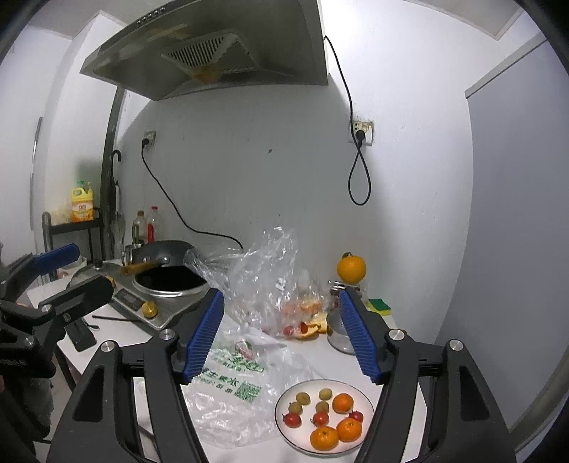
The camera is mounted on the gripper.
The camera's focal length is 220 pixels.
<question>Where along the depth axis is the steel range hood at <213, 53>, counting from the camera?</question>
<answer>~530 mm.</answer>
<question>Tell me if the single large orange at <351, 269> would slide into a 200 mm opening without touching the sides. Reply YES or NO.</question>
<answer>YES.</answer>
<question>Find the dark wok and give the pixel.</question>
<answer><176, 251></answer>
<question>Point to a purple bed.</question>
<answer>No purple bed visible.</answer>
